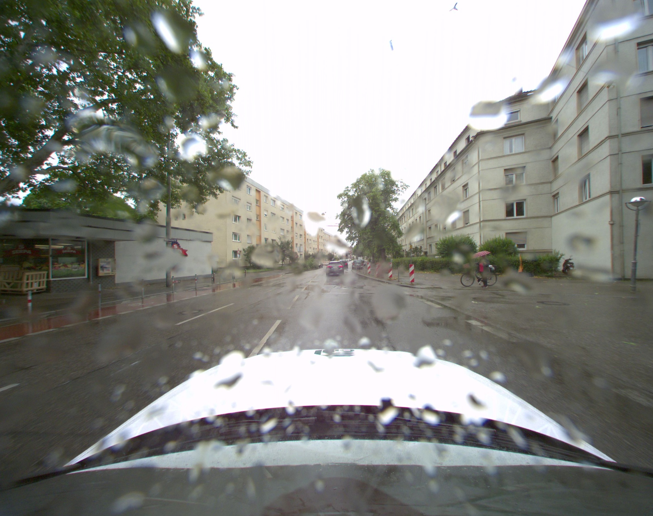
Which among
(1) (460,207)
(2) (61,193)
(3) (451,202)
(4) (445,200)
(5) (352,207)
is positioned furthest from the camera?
(5) (352,207)

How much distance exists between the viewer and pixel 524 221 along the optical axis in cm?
2241

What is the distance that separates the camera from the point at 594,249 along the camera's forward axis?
15194 millimetres

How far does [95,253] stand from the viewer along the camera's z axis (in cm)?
1463

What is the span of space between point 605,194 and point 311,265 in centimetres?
3639

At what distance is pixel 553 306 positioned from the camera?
6.91 metres

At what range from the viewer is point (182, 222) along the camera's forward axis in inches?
1450

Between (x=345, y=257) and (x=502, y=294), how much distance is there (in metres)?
15.0

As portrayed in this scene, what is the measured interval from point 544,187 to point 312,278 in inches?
872

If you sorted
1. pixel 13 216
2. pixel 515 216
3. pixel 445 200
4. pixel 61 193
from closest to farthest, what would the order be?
pixel 13 216, pixel 61 193, pixel 515 216, pixel 445 200

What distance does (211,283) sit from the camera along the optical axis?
1773 cm

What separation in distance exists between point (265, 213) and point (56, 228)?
1490 inches

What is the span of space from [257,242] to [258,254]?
6215mm

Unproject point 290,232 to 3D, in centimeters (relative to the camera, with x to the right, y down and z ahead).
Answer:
(-1016, -596, 6174)

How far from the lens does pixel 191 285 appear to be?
15.5 m

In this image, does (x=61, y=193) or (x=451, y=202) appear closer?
(x=61, y=193)

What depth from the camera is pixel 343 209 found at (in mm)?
40509

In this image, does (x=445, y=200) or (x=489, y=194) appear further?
(x=445, y=200)

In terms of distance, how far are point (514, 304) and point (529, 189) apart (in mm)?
21134

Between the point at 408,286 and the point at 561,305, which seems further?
the point at 408,286

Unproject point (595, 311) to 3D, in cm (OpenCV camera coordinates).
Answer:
(658, 135, 608)

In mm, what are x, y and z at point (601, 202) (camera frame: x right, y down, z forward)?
(15886, -3132, 14347)

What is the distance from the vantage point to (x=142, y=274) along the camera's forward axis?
17437 mm
